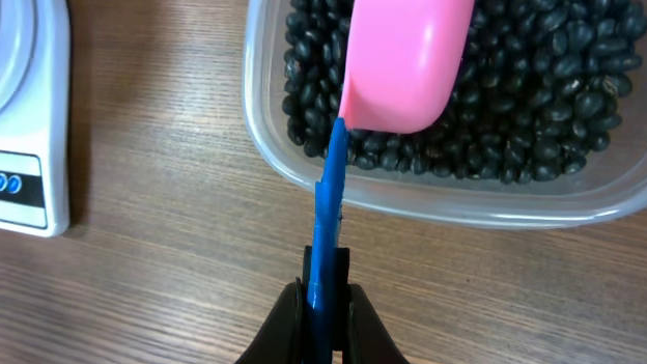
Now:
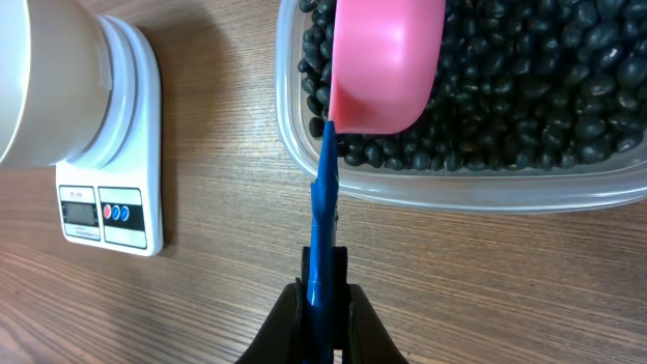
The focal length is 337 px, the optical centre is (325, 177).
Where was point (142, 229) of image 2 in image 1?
[41, 205]
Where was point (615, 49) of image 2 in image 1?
[577, 80]
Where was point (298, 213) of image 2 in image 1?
[242, 198]
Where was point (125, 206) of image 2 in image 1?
[16, 176]
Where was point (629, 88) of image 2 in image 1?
[583, 119]
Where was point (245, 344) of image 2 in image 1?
[173, 336]
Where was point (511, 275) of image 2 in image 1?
[451, 271]
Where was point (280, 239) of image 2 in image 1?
[220, 225]
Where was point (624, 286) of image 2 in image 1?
[540, 283]
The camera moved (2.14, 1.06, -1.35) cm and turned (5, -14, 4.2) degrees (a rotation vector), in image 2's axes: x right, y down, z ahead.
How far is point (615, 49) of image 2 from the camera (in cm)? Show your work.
Same point in image 1: (577, 80)
Lens distortion: small
Without the rotation = (577, 80) rotated by (-5, 14, -4.2) degrees = (718, 65)
Shift in x = 718 - 615 = 103 px
Pixels from centre = 718 - 325 = 393 px
Depth = (focal length × move right - pixels from centre × move ahead) / shift = (337 × 2.14 - 393 × (-1.35)) / 103 = (721.18 - (-530.55)) / 103 = 1251.73 / 103 = 12.2 cm
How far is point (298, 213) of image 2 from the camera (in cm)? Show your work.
Same point in image 1: (242, 198)
Lens distortion: small
Without the rotation = (242, 198) rotated by (-5, 14, -4.2) degrees = (328, 230)
Shift in x = 328 - 298 = 30 px
Pixels from centre = 328 - 325 = 3 px
Depth = (focal length × move right - pixels from centre × move ahead) / shift = (337 × 2.14 - 3 × (-1.35)) / 30 = (721.18 - (-4.05)) / 30 = 725.23 / 30 = 24.2 cm
